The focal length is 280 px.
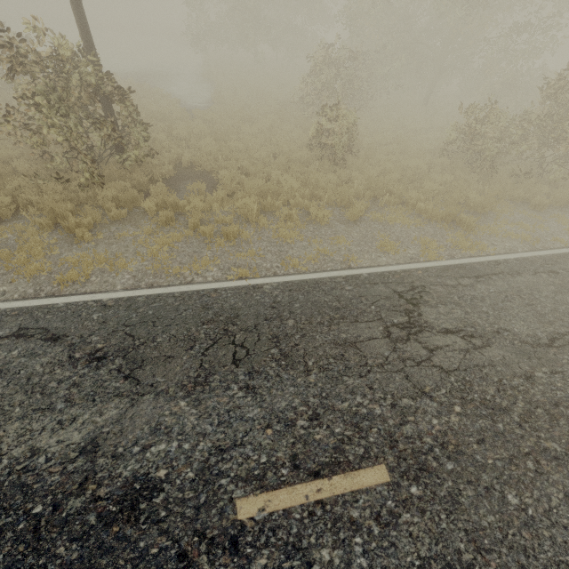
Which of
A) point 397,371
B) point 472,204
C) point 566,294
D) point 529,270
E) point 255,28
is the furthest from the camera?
point 255,28

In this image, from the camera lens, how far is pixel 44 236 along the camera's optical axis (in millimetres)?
6523

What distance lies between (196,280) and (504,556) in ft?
19.0

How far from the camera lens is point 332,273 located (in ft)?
20.1

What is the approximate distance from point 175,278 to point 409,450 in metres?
4.98

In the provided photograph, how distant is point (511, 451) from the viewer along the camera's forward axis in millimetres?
3625

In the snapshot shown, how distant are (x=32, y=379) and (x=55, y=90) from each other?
718 cm

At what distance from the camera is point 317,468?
132 inches

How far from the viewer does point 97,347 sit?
14.4 feet

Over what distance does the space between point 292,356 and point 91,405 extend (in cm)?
278

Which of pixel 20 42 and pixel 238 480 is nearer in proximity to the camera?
pixel 238 480

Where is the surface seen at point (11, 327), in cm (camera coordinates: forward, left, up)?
(457, 440, -69)

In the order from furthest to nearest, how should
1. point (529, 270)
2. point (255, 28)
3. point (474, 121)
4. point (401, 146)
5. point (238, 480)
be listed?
point (255, 28) > point (401, 146) > point (474, 121) > point (529, 270) > point (238, 480)

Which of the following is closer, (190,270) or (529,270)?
(190,270)

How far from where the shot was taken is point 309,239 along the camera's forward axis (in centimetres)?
728

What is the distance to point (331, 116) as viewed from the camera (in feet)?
34.4

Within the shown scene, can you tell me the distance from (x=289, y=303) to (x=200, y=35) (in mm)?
31714

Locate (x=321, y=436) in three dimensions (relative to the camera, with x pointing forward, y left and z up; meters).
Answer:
(3.61, -0.47, -1.93)

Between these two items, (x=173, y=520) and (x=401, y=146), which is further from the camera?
(x=401, y=146)

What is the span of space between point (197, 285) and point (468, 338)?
5.03 meters

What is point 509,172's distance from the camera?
34.6 ft

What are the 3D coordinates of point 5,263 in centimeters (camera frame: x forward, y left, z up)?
(591, 579, 43)

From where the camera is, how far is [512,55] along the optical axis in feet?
48.7
